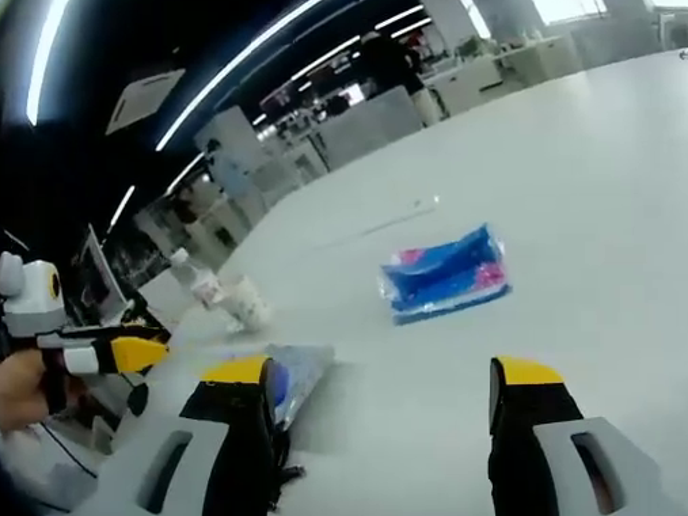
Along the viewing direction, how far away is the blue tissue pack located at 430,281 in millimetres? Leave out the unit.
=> 308
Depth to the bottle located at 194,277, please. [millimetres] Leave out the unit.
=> 406
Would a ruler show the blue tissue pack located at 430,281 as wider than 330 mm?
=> no
